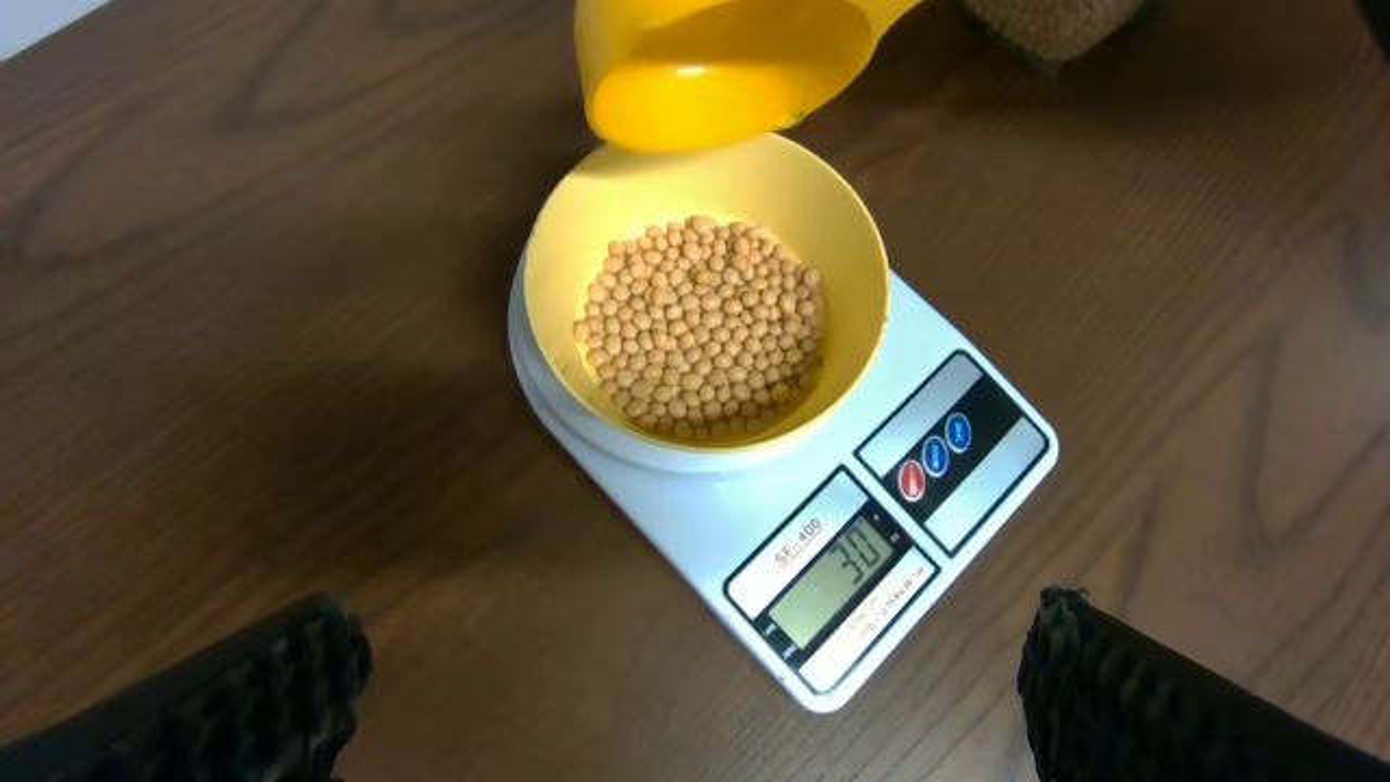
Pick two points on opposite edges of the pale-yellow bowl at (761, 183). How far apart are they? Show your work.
True span ≈ 12.1 cm
Edges: (527, 308), (887, 283)
Apparent span = √((887 - 527)² + (308 - 283)²) = 361 px
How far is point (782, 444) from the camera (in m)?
0.244
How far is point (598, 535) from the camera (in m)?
0.282
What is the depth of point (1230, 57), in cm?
38.8
